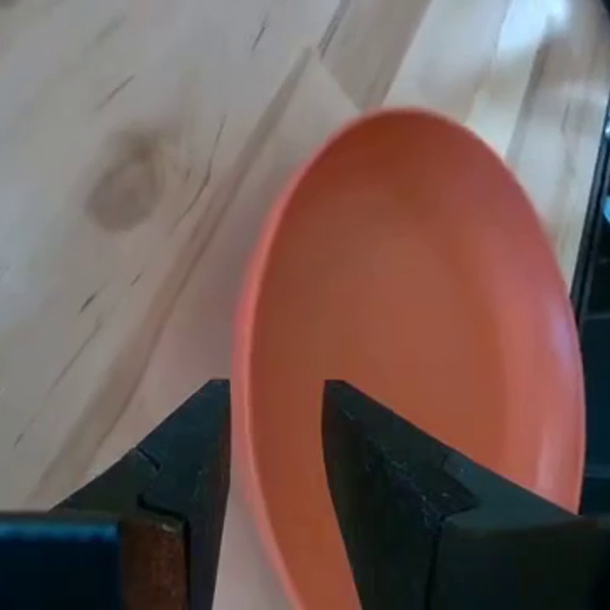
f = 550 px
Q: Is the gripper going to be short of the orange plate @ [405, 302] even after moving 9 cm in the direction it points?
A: Yes.
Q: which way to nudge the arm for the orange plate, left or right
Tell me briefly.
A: Right.
